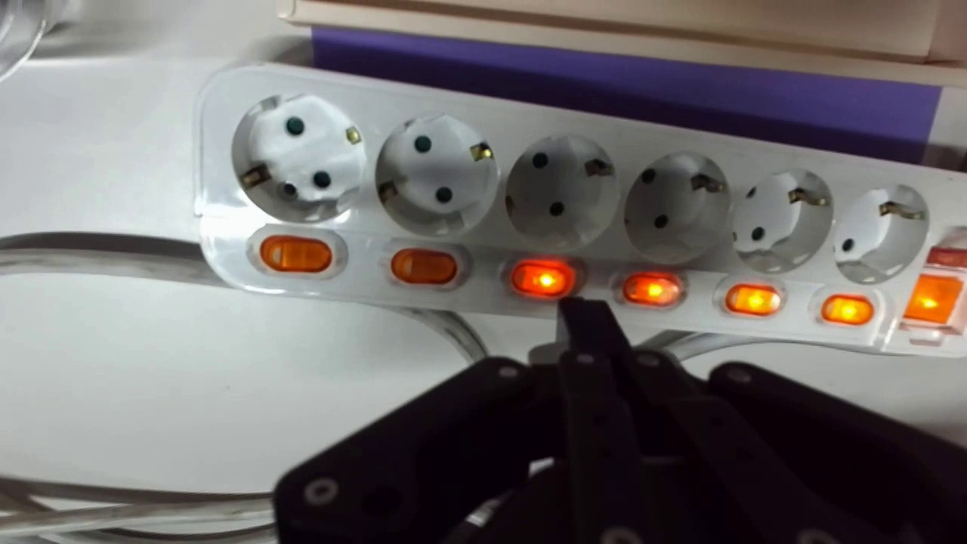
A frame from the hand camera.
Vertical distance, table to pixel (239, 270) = 4 centimeters
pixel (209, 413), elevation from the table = 0 centimeters
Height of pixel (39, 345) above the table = 0 centimeters
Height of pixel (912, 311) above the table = 4 centimeters
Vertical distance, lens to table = 22 centimeters
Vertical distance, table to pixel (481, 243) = 4 centimeters
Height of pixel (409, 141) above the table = 2 centimeters
